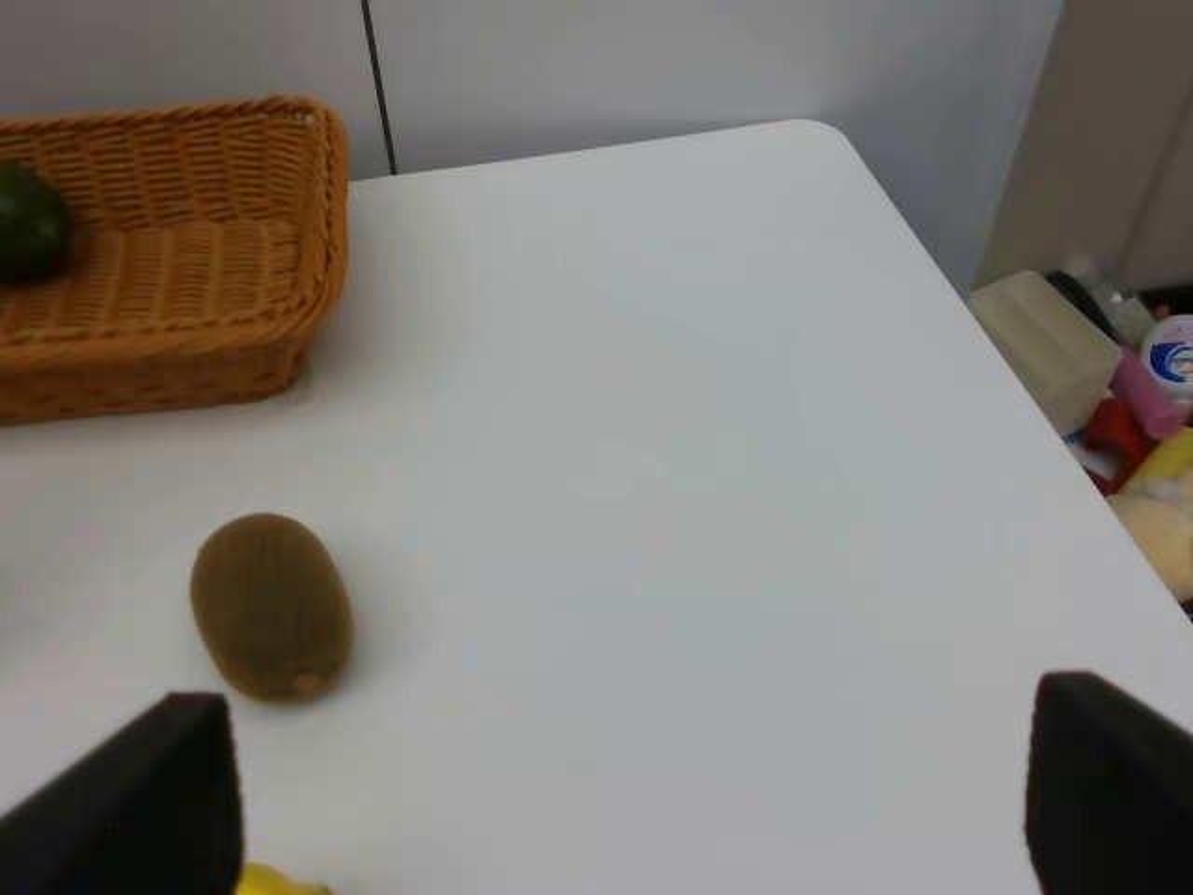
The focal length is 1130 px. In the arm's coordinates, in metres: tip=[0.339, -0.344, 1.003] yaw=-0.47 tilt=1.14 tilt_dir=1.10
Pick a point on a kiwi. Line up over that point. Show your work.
Kiwi: at (273, 605)
Spot straight below the gripper: below the image
Error right in the image ≈ -0.106 m
Error up in the image ≈ 0.171 m
Image right, in the arm's axes = (cos(yaw), sin(yaw)) = (cos(-0.47), sin(-0.47)) = (0.892, -0.453)
Image up, in the arm's axes = (-sin(yaw), cos(yaw)) = (0.453, 0.892)
Move = error right * image right + error up * image up = -0.106 * (0.892, -0.453) + 0.171 * (0.453, 0.892) = (-0.017, 0.201) m
Target = tip + move = (0.339, -0.344) + (-0.017, 0.201) = (0.322, -0.143) m
Length of the move = sqrt((-0.017)^2 + 0.201^2) = 0.202 m
Lined up before moving (within 0.02 m)? 0.202 >= 0.02, so no
